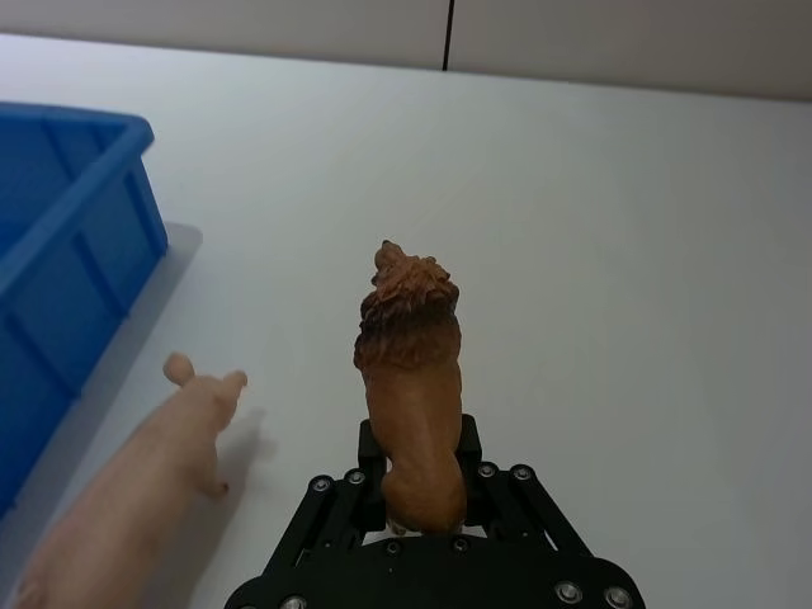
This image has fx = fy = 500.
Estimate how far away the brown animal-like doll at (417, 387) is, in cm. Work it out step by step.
Actual size ≈ 2.8 cm
Edges: (365, 389), (460, 386)
Size in the image = √((460 − 365)² + (389 − 386)²) = 95 px
Distance = focal length × actual size / size in the image = 500 × 2.8 / 95 = 14.7 cm
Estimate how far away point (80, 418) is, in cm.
21.0
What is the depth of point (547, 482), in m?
0.20
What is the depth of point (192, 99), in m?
0.41
